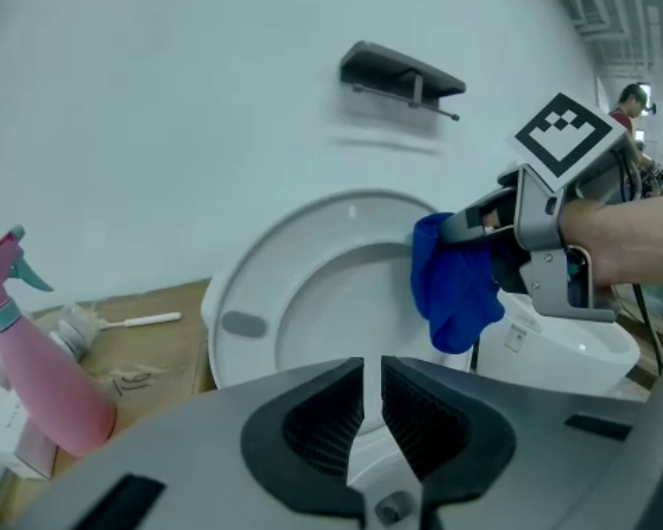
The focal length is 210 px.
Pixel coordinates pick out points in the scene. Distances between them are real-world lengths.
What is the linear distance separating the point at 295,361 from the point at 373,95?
53.3 centimetres

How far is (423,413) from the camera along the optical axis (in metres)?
0.071

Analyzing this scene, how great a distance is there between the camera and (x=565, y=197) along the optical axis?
7.8cm

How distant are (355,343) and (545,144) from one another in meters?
0.265

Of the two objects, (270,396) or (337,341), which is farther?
(337,341)

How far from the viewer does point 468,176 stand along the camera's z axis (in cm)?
54.9

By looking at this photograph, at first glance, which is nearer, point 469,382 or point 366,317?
point 469,382

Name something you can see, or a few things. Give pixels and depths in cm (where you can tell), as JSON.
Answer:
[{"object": "plain white wall", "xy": [205, 34]}, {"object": "dark bracket", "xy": [399, 76], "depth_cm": 35.7}]

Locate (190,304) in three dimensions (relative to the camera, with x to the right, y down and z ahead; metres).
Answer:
(-0.253, 0.072, 0.355)

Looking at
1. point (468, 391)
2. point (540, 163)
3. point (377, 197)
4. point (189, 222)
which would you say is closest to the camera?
point (468, 391)

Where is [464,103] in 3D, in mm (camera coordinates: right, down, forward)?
(380, -491, 451)

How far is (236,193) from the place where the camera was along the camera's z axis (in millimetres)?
393

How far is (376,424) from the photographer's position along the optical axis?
0.310 m

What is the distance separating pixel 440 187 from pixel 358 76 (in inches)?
14.55

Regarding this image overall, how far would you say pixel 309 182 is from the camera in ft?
1.397

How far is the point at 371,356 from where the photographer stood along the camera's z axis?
0.261m

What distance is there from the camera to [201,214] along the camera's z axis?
15.18 inches

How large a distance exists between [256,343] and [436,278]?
0.201 metres
